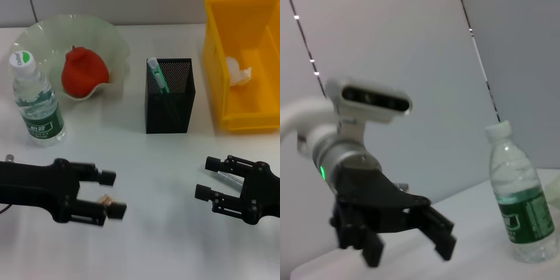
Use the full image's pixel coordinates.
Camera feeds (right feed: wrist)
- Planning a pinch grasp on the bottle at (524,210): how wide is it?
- 59 mm
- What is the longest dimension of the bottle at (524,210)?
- 180 mm
